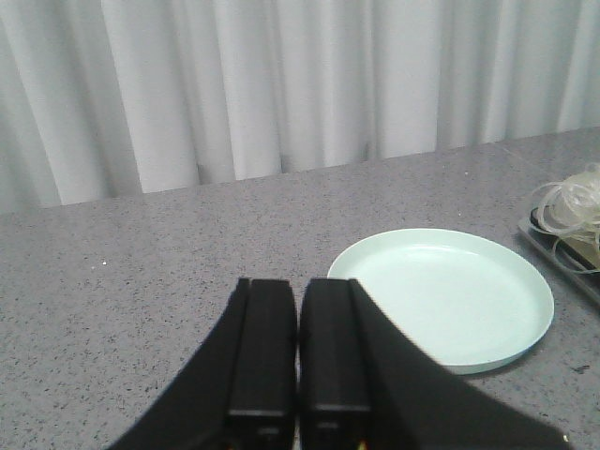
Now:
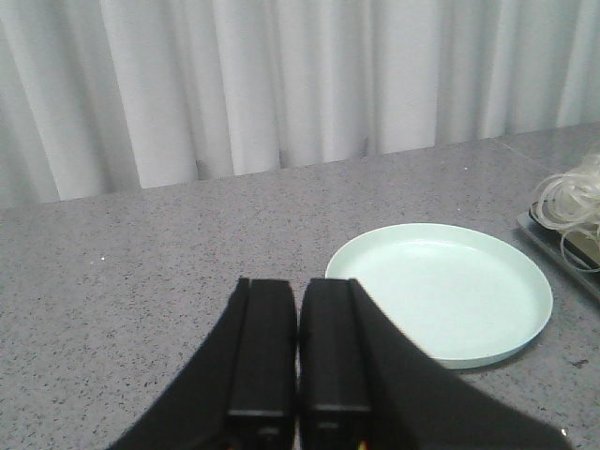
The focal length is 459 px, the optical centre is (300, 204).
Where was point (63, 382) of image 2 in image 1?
[64, 387]
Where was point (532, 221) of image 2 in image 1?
[532, 227]
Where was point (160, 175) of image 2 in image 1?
[162, 180]
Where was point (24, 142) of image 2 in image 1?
[26, 146]
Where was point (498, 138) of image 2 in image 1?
[498, 142]
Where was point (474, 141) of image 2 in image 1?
[475, 145]
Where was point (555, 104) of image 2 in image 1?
[556, 109]
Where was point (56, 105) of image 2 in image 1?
[58, 110]
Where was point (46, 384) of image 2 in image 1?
[47, 389]
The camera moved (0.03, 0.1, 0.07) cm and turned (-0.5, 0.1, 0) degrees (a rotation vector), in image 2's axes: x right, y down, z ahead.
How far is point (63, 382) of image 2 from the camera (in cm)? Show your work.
Match in image 1: (64, 387)
Lens distortion: small
Corrected for the turn = (64, 387) rotated by (0.5, -0.1, 0) degrees = (64, 383)
Shift in x = 64 - 63 = 1 px, too small to triangulate
Estimated depth: about 35.3 cm
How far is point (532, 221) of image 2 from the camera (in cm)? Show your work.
Match in image 1: (532, 227)
Lens distortion: small
Corrected for the turn = (532, 227) rotated by (0.5, -0.1, 0) degrees = (531, 223)
Shift in y = 223 - 221 = 2 px, too small to triangulate
Estimated depth: about 45.9 cm
